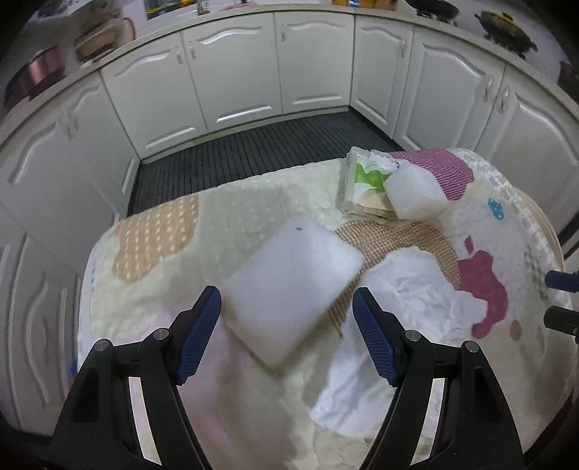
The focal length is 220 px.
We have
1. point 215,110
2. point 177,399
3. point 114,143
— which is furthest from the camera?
point 215,110

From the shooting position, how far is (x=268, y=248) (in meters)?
0.139

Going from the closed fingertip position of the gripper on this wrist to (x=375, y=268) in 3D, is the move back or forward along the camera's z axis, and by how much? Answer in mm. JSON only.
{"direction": "forward", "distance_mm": 19}

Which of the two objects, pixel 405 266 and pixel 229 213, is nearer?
pixel 405 266

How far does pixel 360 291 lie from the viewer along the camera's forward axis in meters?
0.106

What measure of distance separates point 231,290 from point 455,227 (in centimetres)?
20.8

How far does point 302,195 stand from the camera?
20.3 centimetres

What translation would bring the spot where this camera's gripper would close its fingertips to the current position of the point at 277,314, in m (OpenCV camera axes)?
(-0.005, 0.008, -0.014)

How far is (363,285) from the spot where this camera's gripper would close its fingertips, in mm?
54

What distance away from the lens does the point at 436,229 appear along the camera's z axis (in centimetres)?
17.4

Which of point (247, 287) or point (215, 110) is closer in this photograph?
point (247, 287)

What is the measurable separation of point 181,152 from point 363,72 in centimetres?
119.5

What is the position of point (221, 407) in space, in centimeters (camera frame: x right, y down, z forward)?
(-4.3, 11.3, 11.1)

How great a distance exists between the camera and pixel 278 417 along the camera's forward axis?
0.351ft

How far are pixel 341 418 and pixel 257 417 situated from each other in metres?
0.054

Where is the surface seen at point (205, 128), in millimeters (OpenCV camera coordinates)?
(-477, -636, 1137)

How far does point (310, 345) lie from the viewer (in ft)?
0.437

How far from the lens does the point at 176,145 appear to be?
3.769 feet

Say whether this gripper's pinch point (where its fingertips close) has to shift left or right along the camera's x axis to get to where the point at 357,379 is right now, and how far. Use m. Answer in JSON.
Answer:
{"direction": "right", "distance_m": 0.042}

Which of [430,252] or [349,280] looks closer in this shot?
[349,280]

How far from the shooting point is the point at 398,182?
0.153 m

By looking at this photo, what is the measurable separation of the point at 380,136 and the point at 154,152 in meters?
1.359

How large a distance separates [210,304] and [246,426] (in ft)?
0.298

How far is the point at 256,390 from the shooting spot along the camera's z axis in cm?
11.8

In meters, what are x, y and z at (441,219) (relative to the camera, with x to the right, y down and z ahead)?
(0.152, -0.017, 0.180)

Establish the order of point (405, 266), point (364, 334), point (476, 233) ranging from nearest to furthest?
point (364, 334) → point (405, 266) → point (476, 233)

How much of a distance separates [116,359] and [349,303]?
0.138m
